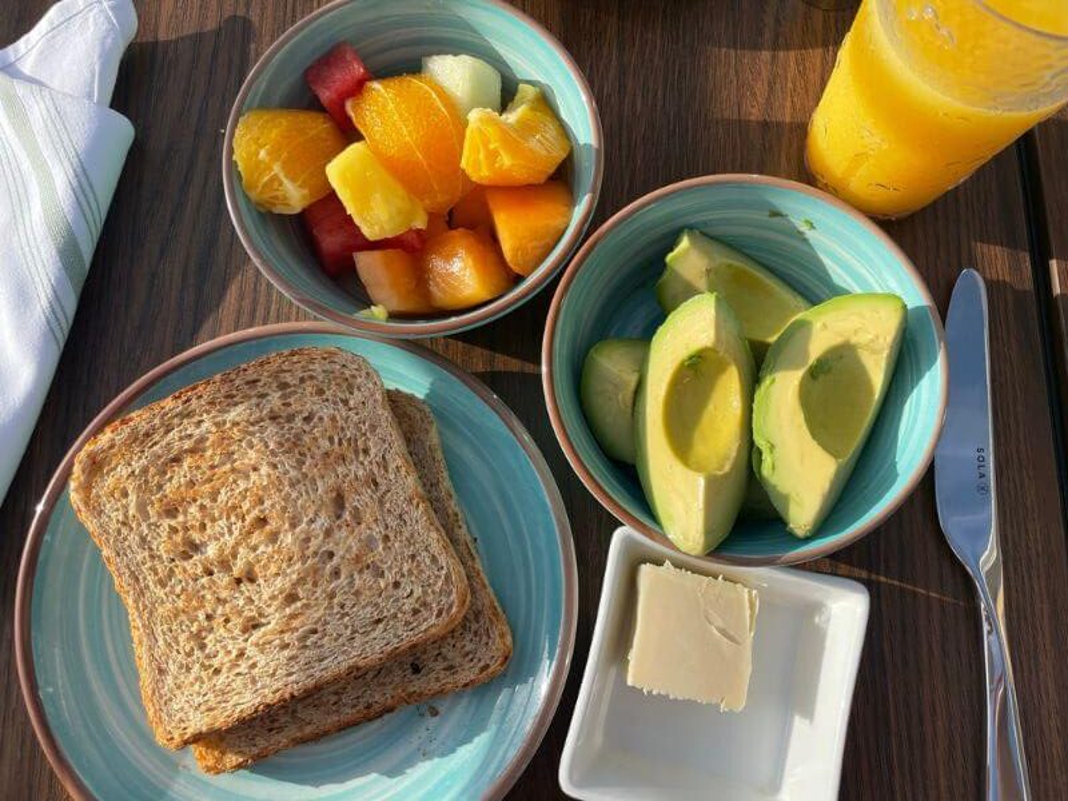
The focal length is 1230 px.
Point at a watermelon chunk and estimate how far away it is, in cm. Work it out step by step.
Pixel: (347, 235)
Endpoints: (305, 227), (421, 248)
Span in pixels = sqrt((421 - 305)^2 + (248 - 227)^2) = 118 px
Physical span ≈ 4.3 cm
Distance = focal length * physical span / span in pixels = 1230 * 4.3 / 118 = 44.8 cm
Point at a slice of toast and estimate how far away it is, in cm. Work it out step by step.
Pixel: (266, 538)
Endpoints: (151, 725), (370, 367)
Span in pixels = sqrt((370 - 151)^2 + (725 - 367)^2) = 420 px
Physical span ≈ 14.9 cm
Distance = focal length * physical span / span in pixels = 1230 * 14.9 / 420 = 43.6 cm
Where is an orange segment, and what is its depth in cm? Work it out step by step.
Pixel: (414, 135)
Endpoints: (378, 80), (454, 202)
Span in pixels = sqrt((454 - 378)^2 + (202 - 80)^2) = 144 px
Physical span ≈ 5.0 cm
Distance = focal length * physical span / span in pixels = 1230 * 5.0 / 144 = 42.7 cm
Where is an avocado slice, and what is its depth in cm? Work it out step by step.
Pixel: (696, 423)
Endpoints: (690, 552), (704, 293)
Span in pixels = sqrt((704 - 690)^2 + (552 - 293)^2) = 259 px
Physical span ≈ 8.2 cm
Distance = focal length * physical span / span in pixels = 1230 * 8.2 / 259 = 38.9 cm
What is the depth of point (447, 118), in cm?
43.2
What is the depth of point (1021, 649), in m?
0.44
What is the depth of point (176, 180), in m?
0.49
